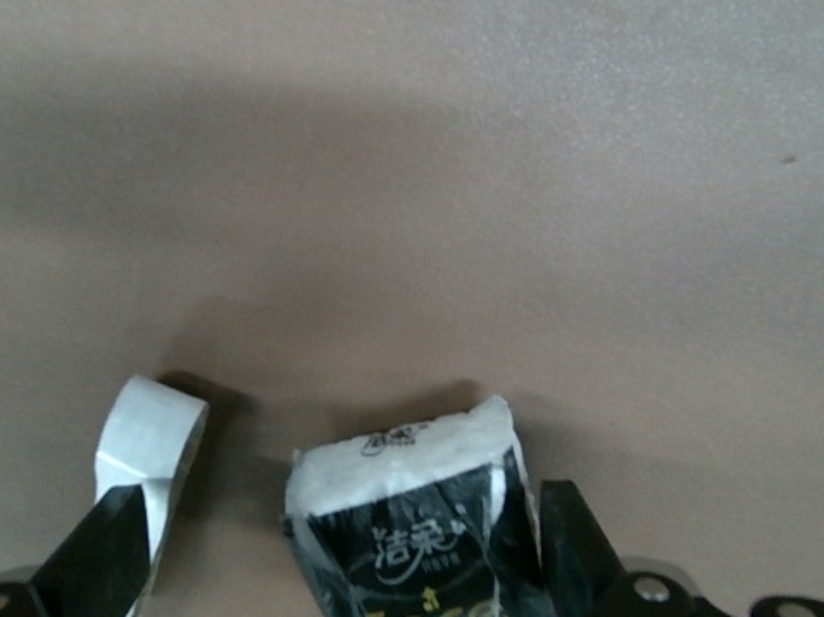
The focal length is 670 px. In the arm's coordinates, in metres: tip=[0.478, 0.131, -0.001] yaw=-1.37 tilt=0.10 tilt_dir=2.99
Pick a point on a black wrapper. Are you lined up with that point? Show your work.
Black wrapper: at (409, 562)
Going straight down, the gripper lands at: (344, 495)
Gap right in the image ≈ 0.016 m
Gap up in the image ≈ 0.002 m
Image right, in the arm's axes = (cos(yaw), sin(yaw)) = (cos(-1.37), sin(-1.37)) = (0.199, -0.980)
Image up, in the arm's axes = (-sin(yaw), cos(yaw)) = (0.980, 0.199)
Move = gap right × image right + gap up × image up = 0.016 × (0.199, -0.980) + 0.002 × (0.980, 0.199) = (0.005, -0.015) m
New position = tip + move = (0.478, 0.131) + (0.005, -0.015) = (0.483, 0.116) m
Distance to move = √(0.005² + (-0.015)²) = 0.016 m
Lined up (within 0.02 m)? 0.016 < 0.02, so yes
